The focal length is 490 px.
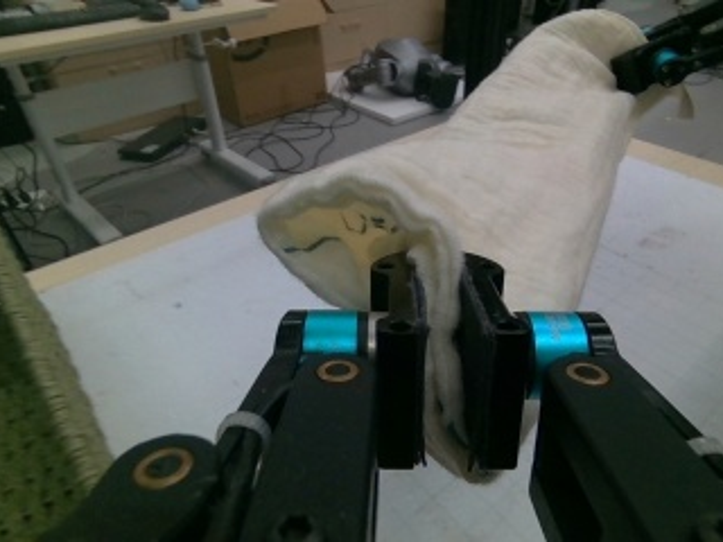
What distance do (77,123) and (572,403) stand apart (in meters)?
2.01

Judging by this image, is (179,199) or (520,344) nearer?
(520,344)

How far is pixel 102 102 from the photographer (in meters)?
1.74

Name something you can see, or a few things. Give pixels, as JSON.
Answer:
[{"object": "cloth", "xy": [358, 231]}]

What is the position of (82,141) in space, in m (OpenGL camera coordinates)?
(-1.315, 0.614, -2.367)

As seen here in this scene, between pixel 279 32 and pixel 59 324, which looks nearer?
pixel 59 324

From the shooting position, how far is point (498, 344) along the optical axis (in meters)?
0.08

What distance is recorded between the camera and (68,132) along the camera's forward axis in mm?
1710

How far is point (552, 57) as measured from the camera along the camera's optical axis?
26.4cm

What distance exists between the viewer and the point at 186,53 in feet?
6.05

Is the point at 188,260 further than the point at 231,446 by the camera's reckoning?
Yes

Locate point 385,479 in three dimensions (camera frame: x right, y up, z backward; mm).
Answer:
(13, -115, -268)

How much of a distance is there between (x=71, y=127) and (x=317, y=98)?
126.4 cm

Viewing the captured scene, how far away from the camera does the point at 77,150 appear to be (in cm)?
230.6

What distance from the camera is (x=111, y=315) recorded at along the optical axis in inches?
15.42

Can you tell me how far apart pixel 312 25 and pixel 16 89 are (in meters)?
1.34

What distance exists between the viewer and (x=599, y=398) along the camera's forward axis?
6.3cm

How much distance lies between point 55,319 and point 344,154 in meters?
1.85
